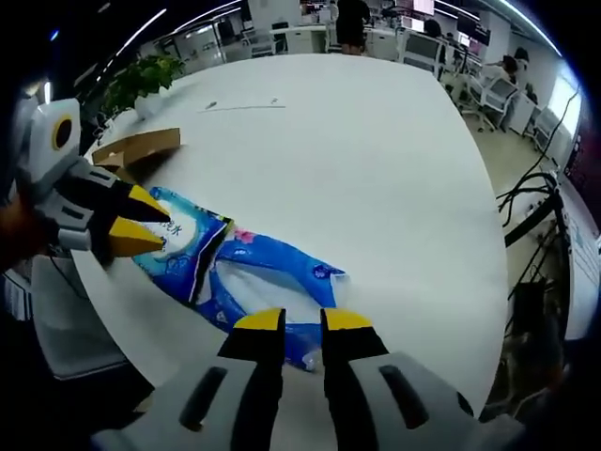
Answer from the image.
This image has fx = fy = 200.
depth check: point (241,120) vs point (156,107), which is farther point (156,107)
What's the distance from my viewpoint to point (361,203)? Report lengths in centimetres. 23.7
Which one is closer to the lens, point (454,219) or point (413,344), in this image? point (413,344)
Give me the range from the camera to point (426,204). Report lengths in centimetres. 22.5
